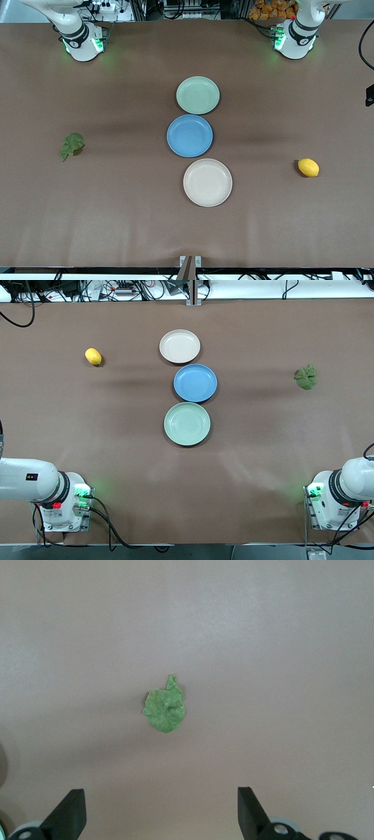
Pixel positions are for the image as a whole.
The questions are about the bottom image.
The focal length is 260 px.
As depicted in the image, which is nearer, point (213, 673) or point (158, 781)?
point (213, 673)

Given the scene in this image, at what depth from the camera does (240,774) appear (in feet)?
2.15

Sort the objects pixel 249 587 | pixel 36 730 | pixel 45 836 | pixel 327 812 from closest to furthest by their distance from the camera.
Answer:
pixel 45 836
pixel 249 587
pixel 36 730
pixel 327 812

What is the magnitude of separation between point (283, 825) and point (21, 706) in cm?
66.0

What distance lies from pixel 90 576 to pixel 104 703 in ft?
0.94

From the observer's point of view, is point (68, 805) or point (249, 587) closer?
point (68, 805)

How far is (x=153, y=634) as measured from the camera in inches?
23.11

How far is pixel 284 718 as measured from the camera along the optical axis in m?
0.63

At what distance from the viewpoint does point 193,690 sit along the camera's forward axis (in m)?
0.61

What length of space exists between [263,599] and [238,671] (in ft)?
0.55

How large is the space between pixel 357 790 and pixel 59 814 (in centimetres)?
76.7

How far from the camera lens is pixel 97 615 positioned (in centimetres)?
57.5

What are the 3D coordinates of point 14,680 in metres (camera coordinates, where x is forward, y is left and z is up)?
(0.593, 0.407, 0.046)

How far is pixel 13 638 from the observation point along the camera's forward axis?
1.893 feet

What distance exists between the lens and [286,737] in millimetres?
641

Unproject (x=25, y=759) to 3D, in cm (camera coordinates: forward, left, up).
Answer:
(62.7, 40.2, -15.0)

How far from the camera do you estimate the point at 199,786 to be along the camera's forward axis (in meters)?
0.66
